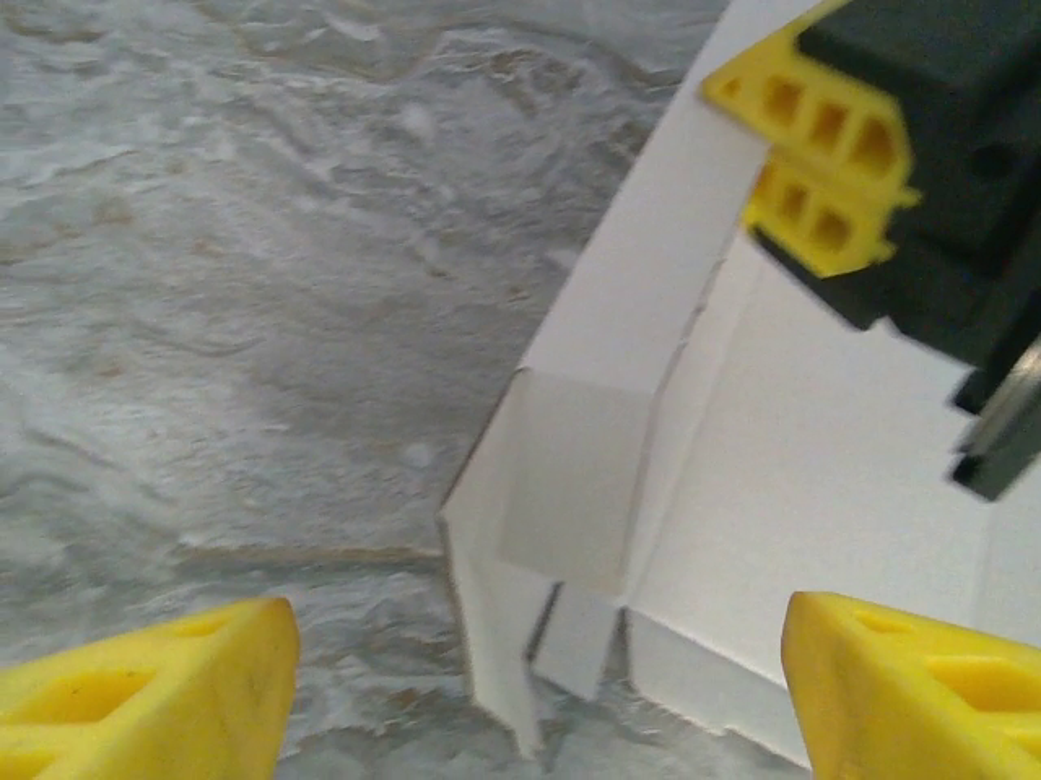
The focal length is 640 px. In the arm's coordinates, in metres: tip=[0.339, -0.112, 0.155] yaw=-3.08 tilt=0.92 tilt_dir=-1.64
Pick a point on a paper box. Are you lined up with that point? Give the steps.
Paper box: at (814, 455)
Where the gripper would land if lowered straight down: (471, 677)
Offset right in the image ≈ 0.134 m
Offset up in the image ≈ 0.082 m
Image right, in the arm's axes = (cos(yaw), sin(yaw)) = (cos(-3.08), sin(-3.08)) = (-0.998, -0.062)
Image up, in the arm's axes = (-sin(yaw), cos(yaw)) = (0.062, -0.998)
Move = offset right × image right + offset up × image up = 0.134 × (-0.998, -0.062) + 0.082 × (0.062, -0.998) = (-0.129, -0.090) m
Target = tip + move = (0.339, -0.112) + (-0.129, -0.090) = (0.210, -0.202) m
Distance to move = √((-0.129)² + (-0.090)²) = 0.157 m
Lined up (within 0.02 m)? 0.157 ≥ 0.02, so no
